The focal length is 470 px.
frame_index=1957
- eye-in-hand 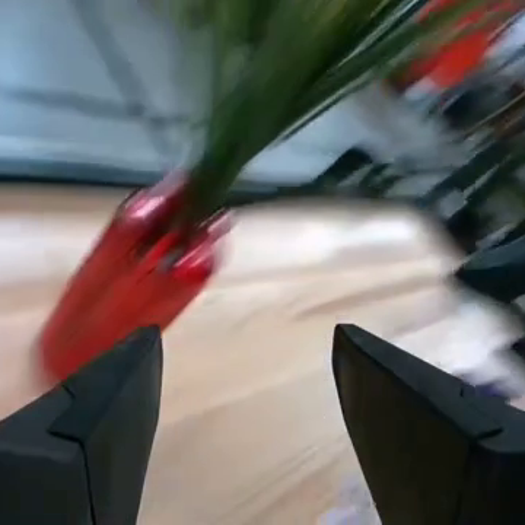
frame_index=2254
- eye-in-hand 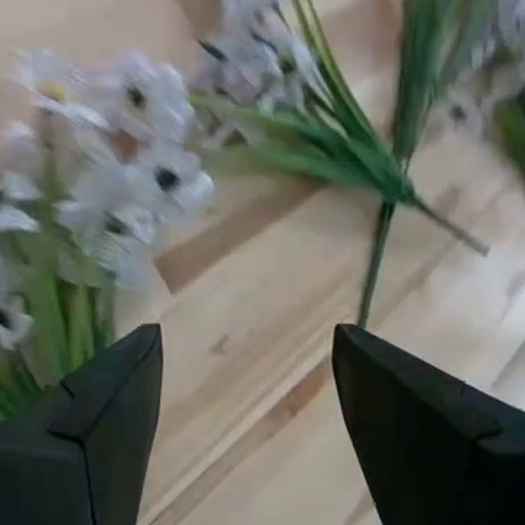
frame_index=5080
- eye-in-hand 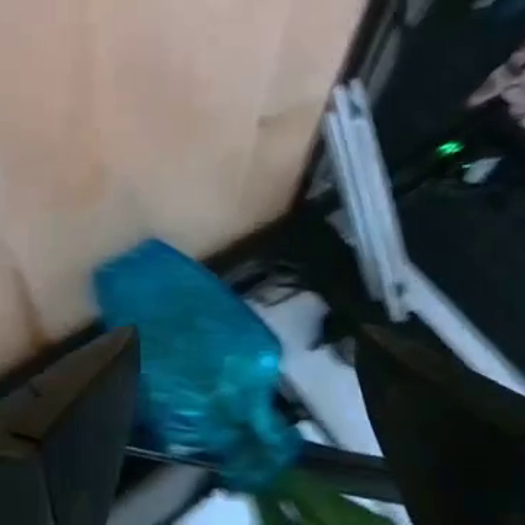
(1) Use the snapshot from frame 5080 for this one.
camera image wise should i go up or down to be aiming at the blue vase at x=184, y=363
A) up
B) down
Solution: B)
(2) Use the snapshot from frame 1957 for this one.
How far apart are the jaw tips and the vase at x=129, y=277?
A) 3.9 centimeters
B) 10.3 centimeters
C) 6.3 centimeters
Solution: B)
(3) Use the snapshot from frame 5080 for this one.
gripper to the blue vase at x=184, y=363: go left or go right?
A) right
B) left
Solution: B)
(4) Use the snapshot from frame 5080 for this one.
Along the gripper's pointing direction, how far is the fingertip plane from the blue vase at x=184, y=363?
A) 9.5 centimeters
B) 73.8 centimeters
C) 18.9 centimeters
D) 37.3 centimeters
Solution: A)
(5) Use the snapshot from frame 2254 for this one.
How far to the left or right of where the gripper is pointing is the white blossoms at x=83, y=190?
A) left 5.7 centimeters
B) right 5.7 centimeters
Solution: A)
